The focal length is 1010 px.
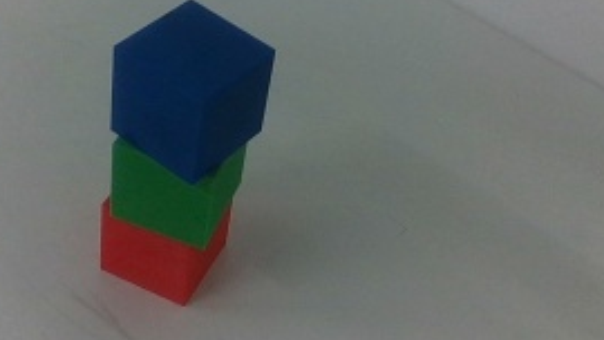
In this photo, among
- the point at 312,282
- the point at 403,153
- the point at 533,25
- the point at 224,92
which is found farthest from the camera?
the point at 533,25

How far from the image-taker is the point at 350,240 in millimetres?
572

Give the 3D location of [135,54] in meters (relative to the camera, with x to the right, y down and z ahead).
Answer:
(-0.071, -0.049, 0.424)

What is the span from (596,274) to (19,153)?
33.5 centimetres

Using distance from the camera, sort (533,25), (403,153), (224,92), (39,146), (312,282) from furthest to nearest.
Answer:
(533,25) > (403,153) > (39,146) > (312,282) > (224,92)

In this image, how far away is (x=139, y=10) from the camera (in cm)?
68.5

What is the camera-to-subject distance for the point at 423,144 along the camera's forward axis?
639mm

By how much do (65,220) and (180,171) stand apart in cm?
12.5

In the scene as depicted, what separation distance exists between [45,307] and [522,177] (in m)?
0.301

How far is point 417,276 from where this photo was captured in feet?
1.841

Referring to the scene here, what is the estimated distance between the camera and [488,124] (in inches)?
26.10

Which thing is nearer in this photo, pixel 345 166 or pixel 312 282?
pixel 312 282

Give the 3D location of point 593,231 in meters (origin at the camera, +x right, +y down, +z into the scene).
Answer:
(0.171, 0.036, 0.610)

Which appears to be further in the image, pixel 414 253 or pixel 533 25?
pixel 533 25

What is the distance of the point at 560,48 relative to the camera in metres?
0.717

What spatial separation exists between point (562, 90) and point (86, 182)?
1.096 feet

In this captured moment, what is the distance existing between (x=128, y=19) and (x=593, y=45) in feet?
1.040

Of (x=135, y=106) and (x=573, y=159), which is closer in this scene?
(x=135, y=106)

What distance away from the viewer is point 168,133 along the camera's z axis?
17.13 inches

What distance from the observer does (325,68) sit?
67.6 centimetres

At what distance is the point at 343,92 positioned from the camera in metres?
0.660

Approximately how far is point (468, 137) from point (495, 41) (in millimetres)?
111

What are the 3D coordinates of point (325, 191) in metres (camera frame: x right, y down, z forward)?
(0.014, 0.012, 0.595)
